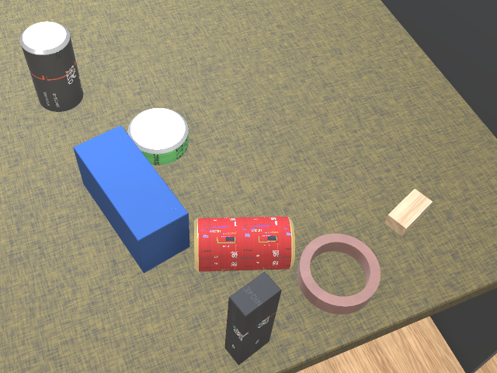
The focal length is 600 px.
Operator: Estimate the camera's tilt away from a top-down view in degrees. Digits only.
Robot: 35
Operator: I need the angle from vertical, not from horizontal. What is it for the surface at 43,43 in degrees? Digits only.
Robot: 90
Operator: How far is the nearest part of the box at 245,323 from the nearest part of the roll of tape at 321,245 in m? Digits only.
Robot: 0.073
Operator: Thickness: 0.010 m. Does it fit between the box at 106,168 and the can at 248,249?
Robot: no
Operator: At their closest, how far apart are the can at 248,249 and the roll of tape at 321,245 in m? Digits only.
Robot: 0.009
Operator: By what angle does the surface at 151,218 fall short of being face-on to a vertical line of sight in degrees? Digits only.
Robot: 0
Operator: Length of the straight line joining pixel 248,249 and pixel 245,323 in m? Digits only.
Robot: 0.137
